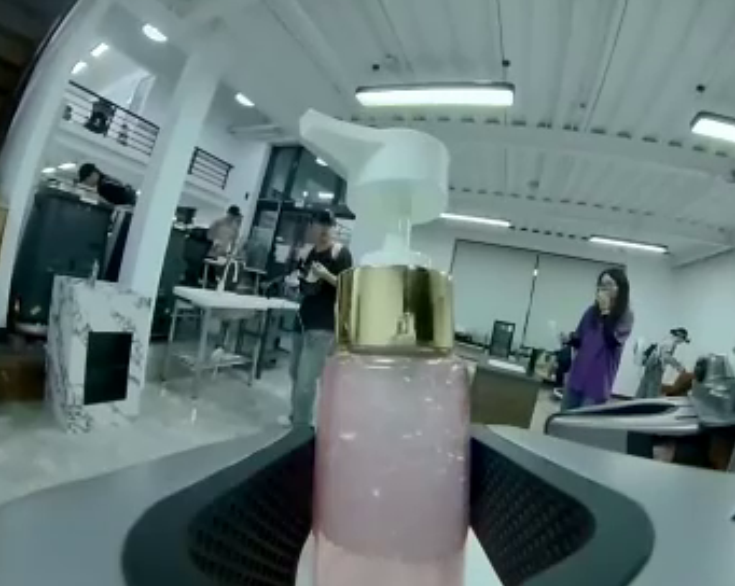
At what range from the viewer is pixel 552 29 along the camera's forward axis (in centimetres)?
145.4

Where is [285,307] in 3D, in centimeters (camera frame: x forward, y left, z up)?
(333.5, 84.3, -14.9)

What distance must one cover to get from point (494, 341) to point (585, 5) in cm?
464.9

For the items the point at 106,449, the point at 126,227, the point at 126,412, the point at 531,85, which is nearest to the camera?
the point at 106,449

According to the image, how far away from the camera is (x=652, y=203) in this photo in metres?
3.212

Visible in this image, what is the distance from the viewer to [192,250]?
11.986 ft

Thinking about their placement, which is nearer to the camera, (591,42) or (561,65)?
(591,42)

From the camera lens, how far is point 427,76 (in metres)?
2.276

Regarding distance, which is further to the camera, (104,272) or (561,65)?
(104,272)

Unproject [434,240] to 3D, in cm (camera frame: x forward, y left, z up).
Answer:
(544.9, -114.0, 89.9)

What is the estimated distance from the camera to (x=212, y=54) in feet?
6.745

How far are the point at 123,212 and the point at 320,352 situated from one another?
1.989m

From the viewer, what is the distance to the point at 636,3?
102.9 centimetres

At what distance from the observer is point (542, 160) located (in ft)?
10.116

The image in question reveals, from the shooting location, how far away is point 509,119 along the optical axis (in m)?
2.575

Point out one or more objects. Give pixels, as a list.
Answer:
- bottle (391,511)

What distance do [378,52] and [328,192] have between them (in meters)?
3.915

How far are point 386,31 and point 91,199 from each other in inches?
92.97
